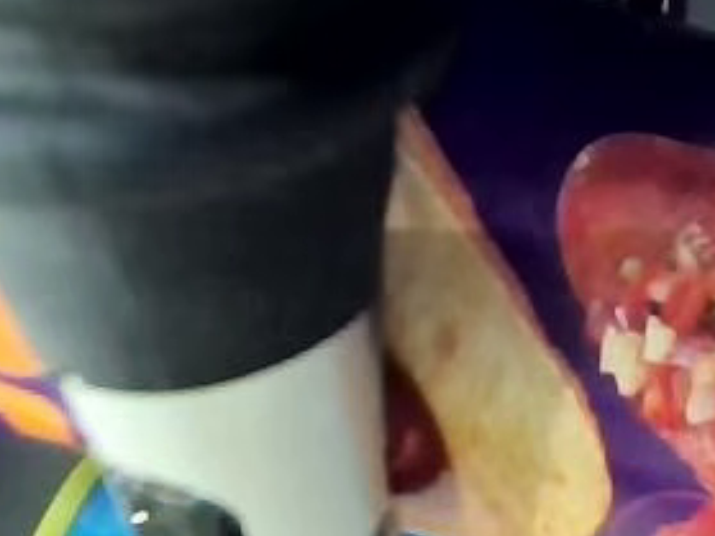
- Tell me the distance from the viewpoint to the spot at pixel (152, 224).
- approximately 5.7 centimeters
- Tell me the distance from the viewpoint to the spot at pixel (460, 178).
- approximately 8.7 centimeters
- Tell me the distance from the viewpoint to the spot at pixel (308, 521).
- approximately 7.7 centimeters
